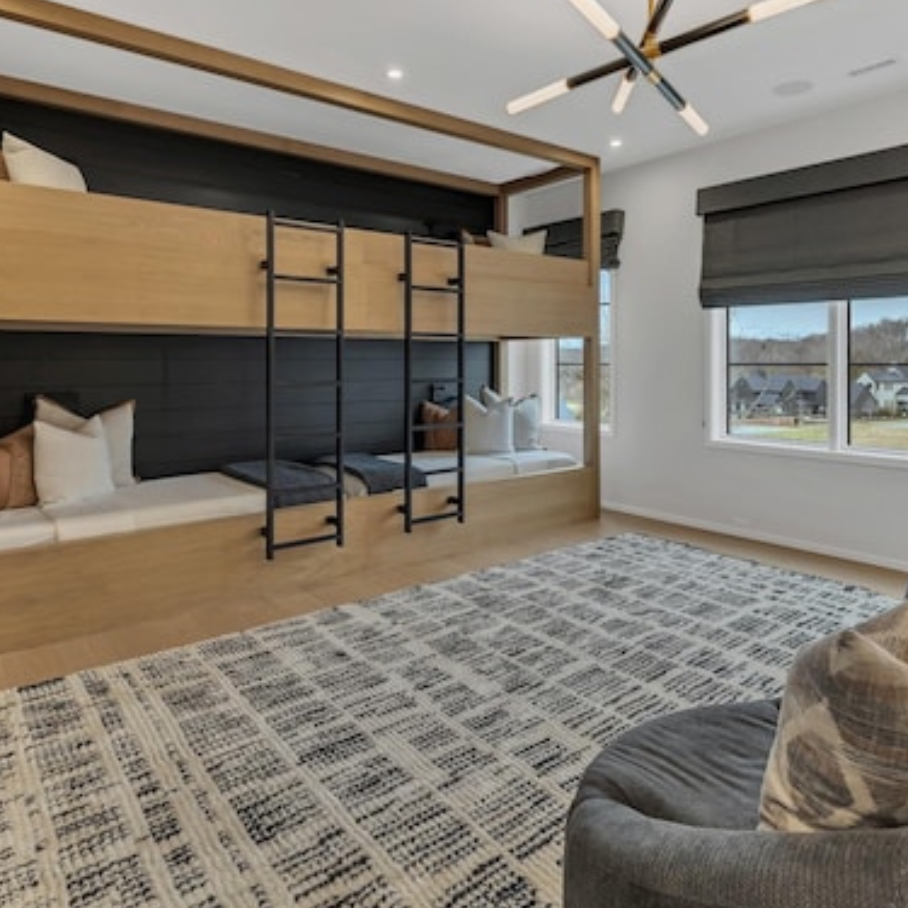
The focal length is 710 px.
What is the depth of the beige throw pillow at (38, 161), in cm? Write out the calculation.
Opposite edges: (0, 149), (87, 191)
Actual span: about 43.3 cm
Span in the image = sqrt((87 - 0)^2 + (191 - 149)^2) = 97 px
Distance from the camera = focal length * actual span / span in the image = 710 * 43.3 / 97 = 316.9 cm
